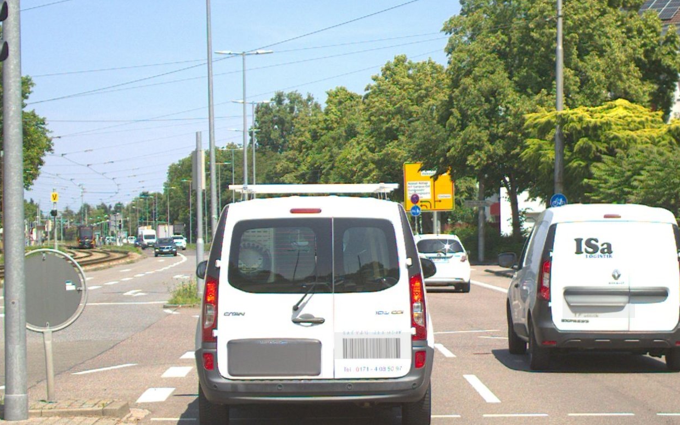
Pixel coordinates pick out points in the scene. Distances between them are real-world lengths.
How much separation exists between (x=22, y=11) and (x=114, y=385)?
494cm

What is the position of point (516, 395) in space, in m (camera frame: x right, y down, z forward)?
(1.60, 1.64, 17.02)

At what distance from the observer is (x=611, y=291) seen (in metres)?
19.1

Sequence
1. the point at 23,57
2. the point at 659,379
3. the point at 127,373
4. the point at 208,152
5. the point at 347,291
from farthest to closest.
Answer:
the point at 208,152 > the point at 127,373 > the point at 659,379 > the point at 23,57 > the point at 347,291

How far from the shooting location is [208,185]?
129 feet

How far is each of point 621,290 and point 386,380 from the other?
6.41 meters

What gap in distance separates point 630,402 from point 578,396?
2.41 feet

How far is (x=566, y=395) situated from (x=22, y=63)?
571 cm

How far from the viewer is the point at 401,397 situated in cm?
1317

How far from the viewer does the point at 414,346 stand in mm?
13245

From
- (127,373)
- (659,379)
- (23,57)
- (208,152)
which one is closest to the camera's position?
(23,57)

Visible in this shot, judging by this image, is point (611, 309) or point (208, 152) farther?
point (208, 152)

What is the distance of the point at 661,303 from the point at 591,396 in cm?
257

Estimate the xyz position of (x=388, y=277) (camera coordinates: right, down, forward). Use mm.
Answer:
(355, 466, 13678)

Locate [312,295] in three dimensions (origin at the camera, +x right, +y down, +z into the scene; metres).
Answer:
(-0.20, 0.58, 13.24)

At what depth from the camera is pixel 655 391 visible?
685 inches

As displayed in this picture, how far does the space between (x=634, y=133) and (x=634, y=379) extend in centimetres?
4701

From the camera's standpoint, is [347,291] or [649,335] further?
[649,335]

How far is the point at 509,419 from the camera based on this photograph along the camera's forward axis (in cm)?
1485

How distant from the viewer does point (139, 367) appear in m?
21.0

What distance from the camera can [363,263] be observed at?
43.5ft

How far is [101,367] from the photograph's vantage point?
20.9 meters

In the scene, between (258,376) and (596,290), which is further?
(596,290)
